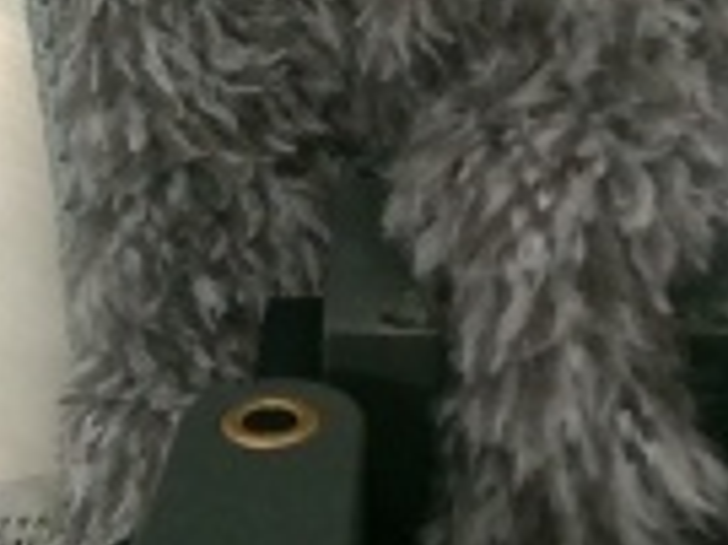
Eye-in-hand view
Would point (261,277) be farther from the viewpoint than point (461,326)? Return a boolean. true
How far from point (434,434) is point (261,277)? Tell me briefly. Just about 2.9 cm.
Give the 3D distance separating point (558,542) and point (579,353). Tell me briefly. About 1.2 cm apart.
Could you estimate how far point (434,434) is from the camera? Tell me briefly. Looks like 8.1 cm.
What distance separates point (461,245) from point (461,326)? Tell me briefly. Around 0.6 cm, point to point.
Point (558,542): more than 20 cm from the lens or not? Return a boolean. false
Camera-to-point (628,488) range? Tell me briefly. Close to 7.4 cm.
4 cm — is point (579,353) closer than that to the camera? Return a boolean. false
